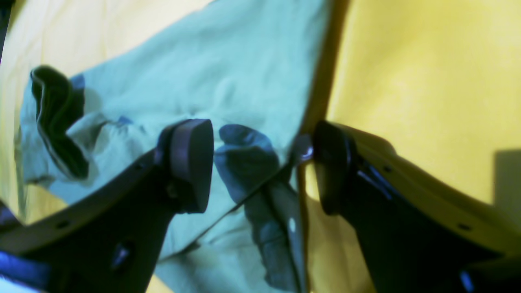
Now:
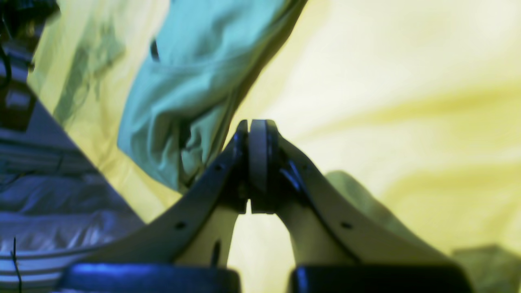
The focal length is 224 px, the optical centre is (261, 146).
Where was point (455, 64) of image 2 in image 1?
out of view
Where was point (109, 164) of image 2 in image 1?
[36, 193]
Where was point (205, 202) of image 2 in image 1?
on the gripper
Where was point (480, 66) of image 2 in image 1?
out of view
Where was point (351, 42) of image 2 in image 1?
out of view
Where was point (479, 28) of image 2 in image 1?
out of view
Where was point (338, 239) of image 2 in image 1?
on the gripper
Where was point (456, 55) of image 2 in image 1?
out of view
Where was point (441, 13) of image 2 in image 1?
out of view
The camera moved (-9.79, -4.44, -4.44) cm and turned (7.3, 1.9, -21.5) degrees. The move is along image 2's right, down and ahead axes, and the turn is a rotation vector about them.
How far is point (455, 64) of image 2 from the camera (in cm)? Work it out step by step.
Match in image 1: out of view, so can't triangulate
Estimated depth ≈ 15.8 cm
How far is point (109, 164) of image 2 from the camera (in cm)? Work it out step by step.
Match in image 1: (36, 193)
Lens distortion: small
Without the rotation = (36, 193) rotated by (-7.3, -1.9, 21.5) degrees = (11, 132)
Parallax in x = 11 − 109 = -98 px
Pixels from centre = 11 − 261 = -250 px
Depth = (focal length × move right − pixels from centre × move ahead) / parallax = (224 × (-9.79) − (-250) × (-4.44)) / (-98) = (-2192.96 − 1110) / (-98) = -3302.96 / (-98) = 33.7 cm
